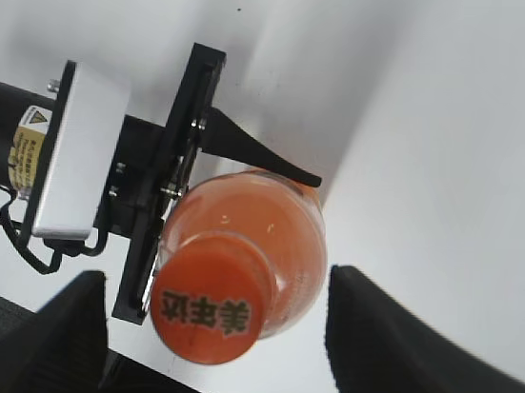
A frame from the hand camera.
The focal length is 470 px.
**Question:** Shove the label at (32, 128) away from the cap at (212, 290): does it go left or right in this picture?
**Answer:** Left

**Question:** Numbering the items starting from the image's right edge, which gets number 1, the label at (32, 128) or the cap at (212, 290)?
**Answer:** The cap

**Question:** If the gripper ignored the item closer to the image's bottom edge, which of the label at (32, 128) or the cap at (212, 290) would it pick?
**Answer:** The label

